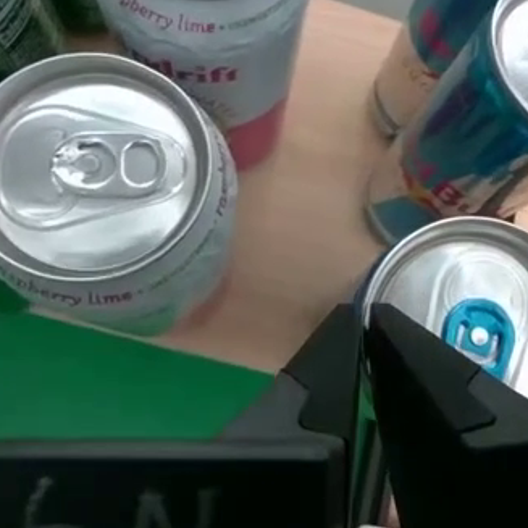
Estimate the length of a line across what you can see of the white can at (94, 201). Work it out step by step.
Actual size ≈ 6.0 cm
Edges: (64, 311), (134, 61)
Size in pixels = √((134 − 64)² + (311 − 61)²) = 260 px
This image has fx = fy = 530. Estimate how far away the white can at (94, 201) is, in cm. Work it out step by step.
Depth = focal length × actual size ÷ size in pixels = 530 × 6.0 ÷ 260 = 12.2 cm
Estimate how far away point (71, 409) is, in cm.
34.6
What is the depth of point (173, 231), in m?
0.118
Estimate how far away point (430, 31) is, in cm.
19.2
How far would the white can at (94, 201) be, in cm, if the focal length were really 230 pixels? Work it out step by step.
Depth = focal length × actual size ÷ size in pixels = 230 × 6.0 ÷ 260 = 5.3 cm
